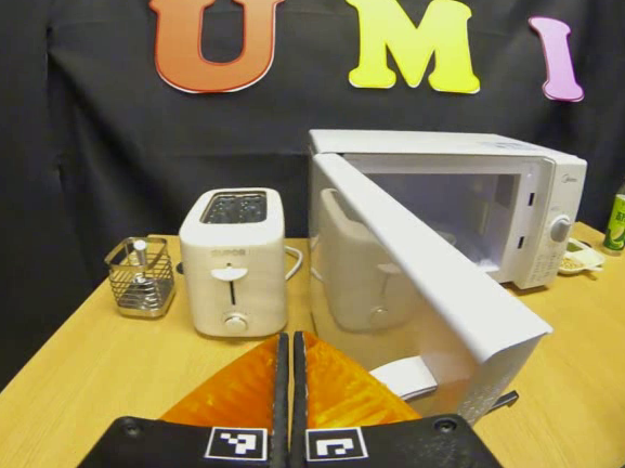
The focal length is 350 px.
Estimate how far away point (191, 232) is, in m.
0.388
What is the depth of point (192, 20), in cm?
69.7
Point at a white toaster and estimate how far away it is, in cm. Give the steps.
Location: (231, 229)
Endpoints: (182, 266), (283, 260)
Span in pixels = sqrt((283 - 182)^2 + (266 - 260)^2) = 101 px
Physical span: about 12.0 cm
Depth = focal length * physical span / span in pixels = 350 * 12.0 / 101 = 41.6 cm
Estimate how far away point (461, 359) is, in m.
0.097
